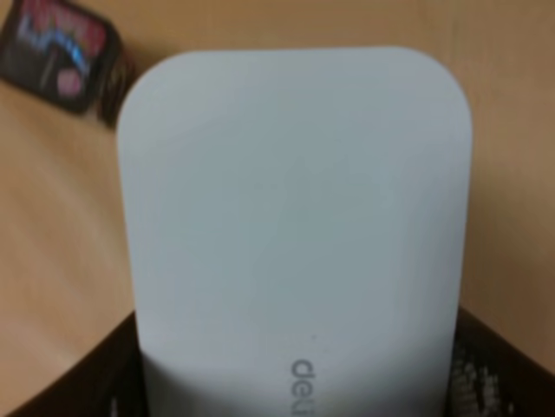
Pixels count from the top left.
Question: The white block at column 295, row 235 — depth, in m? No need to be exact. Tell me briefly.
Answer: 0.10 m or so.

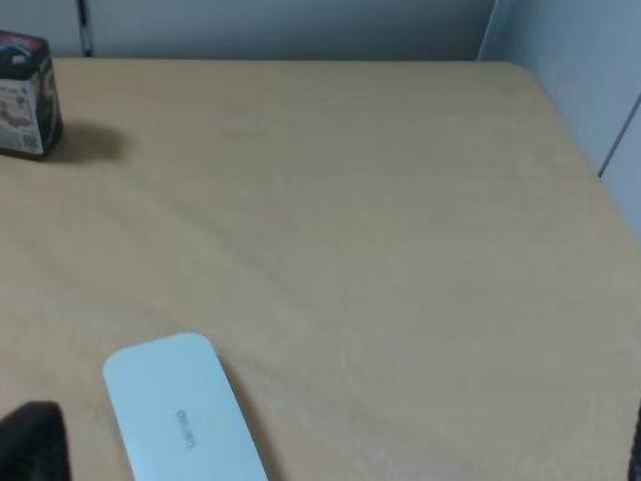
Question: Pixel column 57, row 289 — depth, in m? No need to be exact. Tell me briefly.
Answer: 0.47 m or so.

